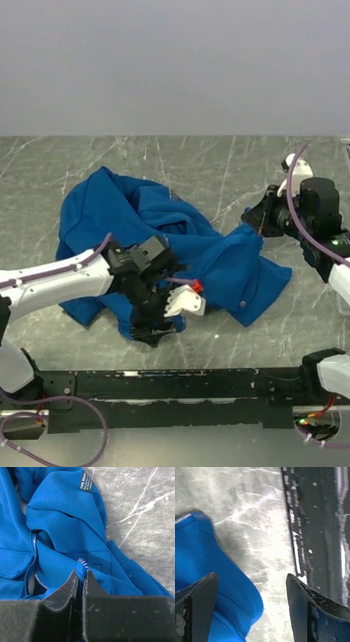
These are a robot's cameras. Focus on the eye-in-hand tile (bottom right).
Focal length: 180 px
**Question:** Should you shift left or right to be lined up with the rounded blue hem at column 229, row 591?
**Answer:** Left

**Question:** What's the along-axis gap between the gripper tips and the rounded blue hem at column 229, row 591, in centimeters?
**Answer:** 1.2 centimeters

